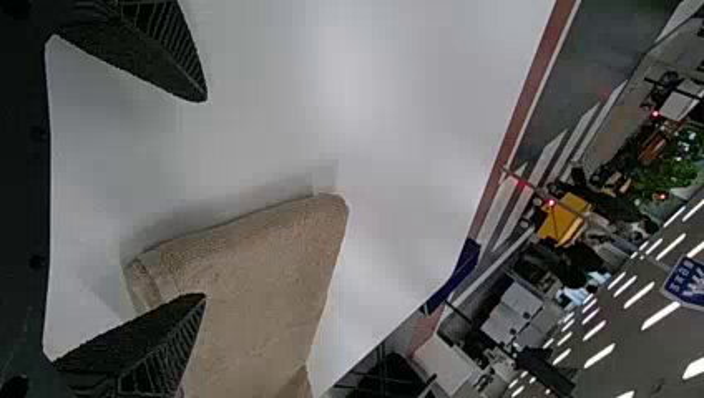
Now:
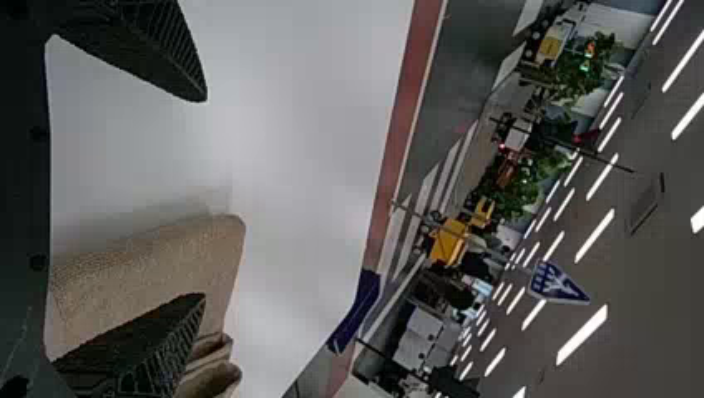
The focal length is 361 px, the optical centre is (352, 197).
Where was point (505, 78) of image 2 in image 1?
[677, 27]
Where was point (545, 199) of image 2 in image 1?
[703, 185]
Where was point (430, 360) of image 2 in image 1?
[522, 338]
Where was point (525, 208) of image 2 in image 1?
[673, 191]
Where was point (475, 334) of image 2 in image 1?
[579, 321]
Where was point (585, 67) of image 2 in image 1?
out of view
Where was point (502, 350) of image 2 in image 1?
[610, 346]
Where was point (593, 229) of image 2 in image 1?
out of view
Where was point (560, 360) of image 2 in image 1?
[689, 374]
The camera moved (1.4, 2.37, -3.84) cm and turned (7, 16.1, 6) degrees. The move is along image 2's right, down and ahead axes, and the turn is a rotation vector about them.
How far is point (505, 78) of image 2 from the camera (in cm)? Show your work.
In image 1: (677, 27)
Lens distortion: small
Without the rotation = (677, 27) rotated by (-7, -16.1, -6) degrees = (505, 80)
Disparity in y = 80 - 78 = 2 px, too small to triangulate
Depth by eye ≈ 642.0 cm
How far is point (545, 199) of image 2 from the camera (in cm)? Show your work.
In image 1: (703, 185)
Lens distortion: small
Without the rotation = (703, 185) rotated by (-7, -16.1, -6) degrees = (544, 202)
Disparity in y = 202 - 199 = 3 px, too small to triangulate
Depth by eye ≈ 831.3 cm
